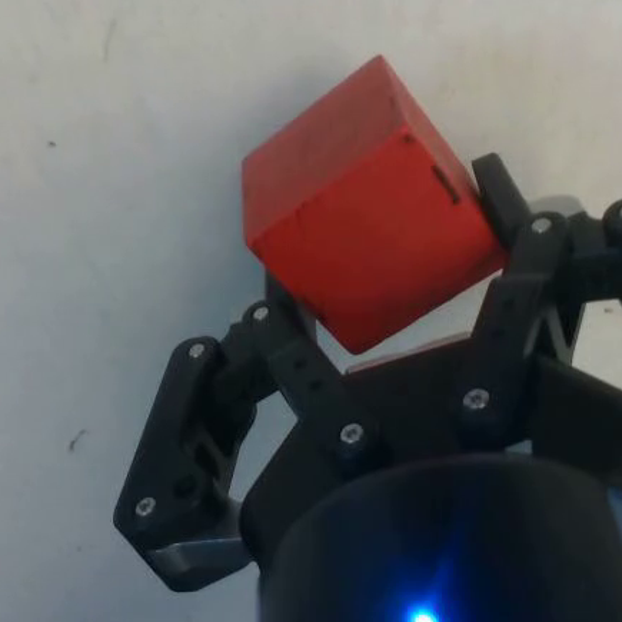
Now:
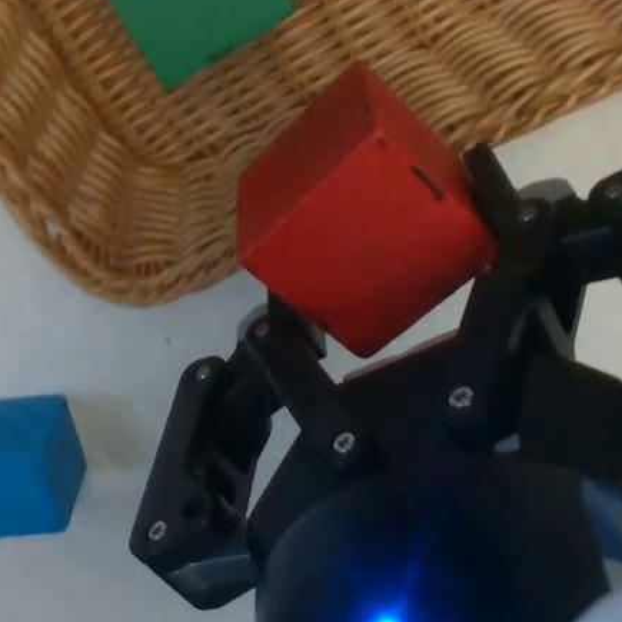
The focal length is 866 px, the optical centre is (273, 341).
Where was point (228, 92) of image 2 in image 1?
out of view
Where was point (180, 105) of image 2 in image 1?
out of view
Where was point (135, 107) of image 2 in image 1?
out of view
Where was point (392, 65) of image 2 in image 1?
out of view
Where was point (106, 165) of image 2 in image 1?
out of view
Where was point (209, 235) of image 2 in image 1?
out of view
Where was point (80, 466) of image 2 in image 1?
out of view
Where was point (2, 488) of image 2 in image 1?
out of view
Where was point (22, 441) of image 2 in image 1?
out of view
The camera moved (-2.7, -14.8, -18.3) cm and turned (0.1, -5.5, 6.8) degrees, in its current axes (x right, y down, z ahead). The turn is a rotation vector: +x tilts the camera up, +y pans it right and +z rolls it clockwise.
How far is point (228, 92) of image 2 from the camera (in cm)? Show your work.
In image 1: out of view, so can't triangulate
Estimated depth ~ 34.0 cm
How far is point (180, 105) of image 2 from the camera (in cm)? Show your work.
In image 1: out of view, so can't triangulate
Estimated depth ~ 34.3 cm
